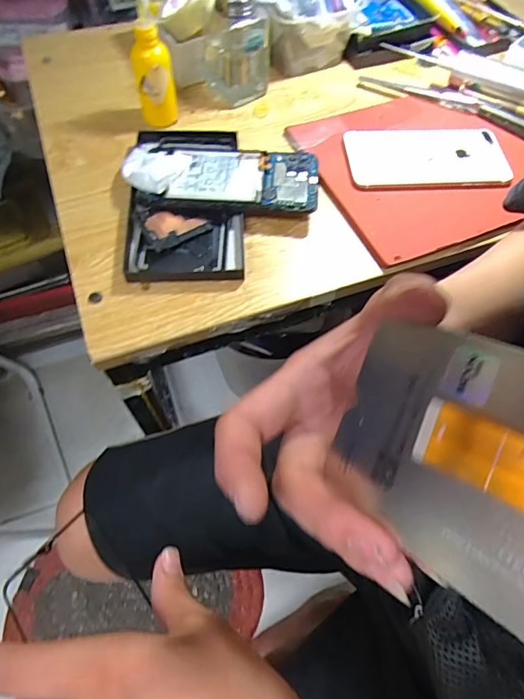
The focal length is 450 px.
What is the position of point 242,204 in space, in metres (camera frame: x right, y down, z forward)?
(-0.017, -0.128, 0.392)

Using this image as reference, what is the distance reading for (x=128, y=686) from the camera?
199mm

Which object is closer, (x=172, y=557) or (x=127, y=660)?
(x=127, y=660)

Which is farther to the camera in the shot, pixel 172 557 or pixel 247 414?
pixel 172 557

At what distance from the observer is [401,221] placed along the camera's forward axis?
1.335 feet

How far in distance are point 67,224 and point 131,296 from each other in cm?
10.2

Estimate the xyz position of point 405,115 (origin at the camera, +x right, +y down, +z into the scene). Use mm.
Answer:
(156, -255, 479)

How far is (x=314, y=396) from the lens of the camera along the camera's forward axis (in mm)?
202

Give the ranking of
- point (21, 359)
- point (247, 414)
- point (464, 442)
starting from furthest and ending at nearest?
point (21, 359)
point (247, 414)
point (464, 442)

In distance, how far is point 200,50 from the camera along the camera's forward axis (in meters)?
0.48

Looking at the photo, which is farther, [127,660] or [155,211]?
[155,211]

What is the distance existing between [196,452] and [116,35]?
1.607 feet

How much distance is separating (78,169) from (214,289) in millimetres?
196

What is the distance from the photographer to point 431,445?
5.02 inches

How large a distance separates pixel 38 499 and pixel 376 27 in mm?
1053

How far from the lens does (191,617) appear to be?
0.795 ft

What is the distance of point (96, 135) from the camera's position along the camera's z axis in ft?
1.51

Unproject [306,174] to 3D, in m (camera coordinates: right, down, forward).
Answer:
(0.041, -0.160, 0.404)

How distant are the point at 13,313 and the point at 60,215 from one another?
2.377 feet

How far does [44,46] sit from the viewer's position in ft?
1.65

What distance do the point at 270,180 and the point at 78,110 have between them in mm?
244

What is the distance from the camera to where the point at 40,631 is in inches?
34.14

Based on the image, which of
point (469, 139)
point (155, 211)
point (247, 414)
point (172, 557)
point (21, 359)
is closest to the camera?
point (247, 414)
